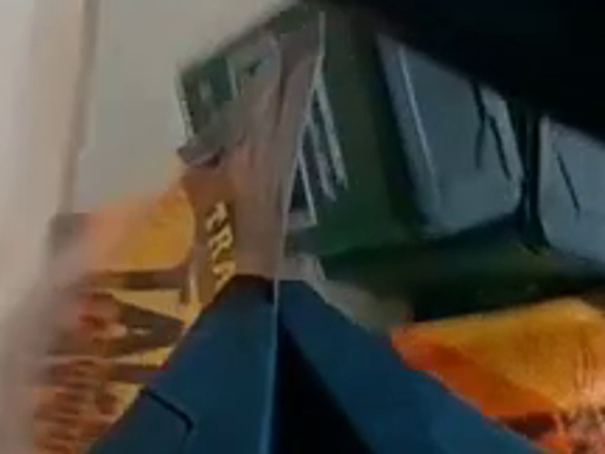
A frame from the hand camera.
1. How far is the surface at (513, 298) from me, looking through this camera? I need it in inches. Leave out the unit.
8.8
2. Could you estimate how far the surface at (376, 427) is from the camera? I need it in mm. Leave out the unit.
71
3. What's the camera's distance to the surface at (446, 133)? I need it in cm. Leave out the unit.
18.6
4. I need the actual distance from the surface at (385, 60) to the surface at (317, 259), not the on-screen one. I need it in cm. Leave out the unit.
5.3
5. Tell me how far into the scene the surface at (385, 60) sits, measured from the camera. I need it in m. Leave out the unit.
0.181
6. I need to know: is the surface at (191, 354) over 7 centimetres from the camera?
yes
